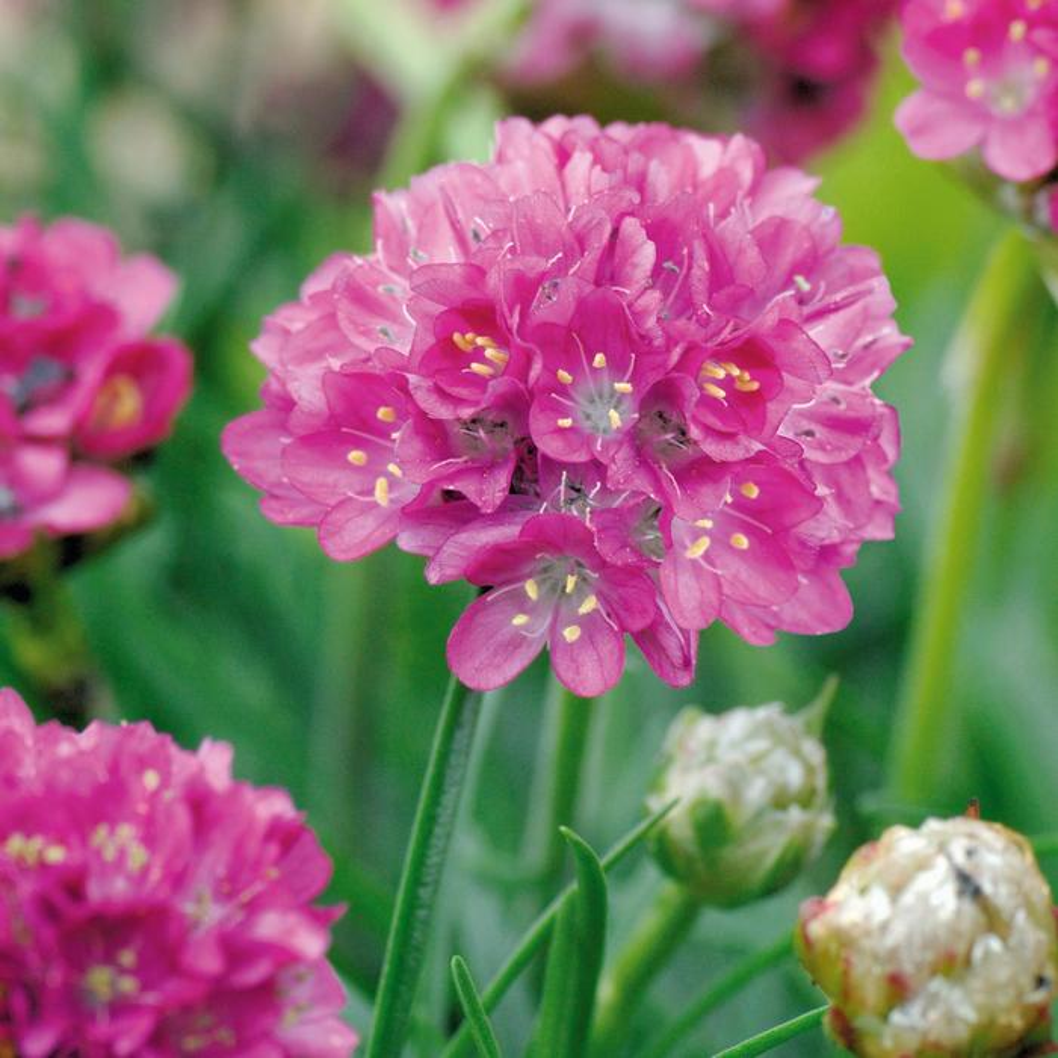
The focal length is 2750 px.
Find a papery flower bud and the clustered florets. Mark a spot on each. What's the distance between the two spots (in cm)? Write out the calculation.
Papery flower bud: pixel (934, 945), depth ~ 9.3 cm
Clustered florets: pixel (593, 396), depth ~ 9.7 cm
Difference across the image ~ 2.2 cm
Depth difference = 9.7 - 9.3 = 0.4 cm
Distance = sqrt(difference across the image**2 + depth difference**2) = sqrt(2.2**2 + 0.4**2) = 2.2 cm
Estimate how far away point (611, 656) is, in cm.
9.8
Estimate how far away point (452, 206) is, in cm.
10.4
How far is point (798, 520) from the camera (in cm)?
9.8
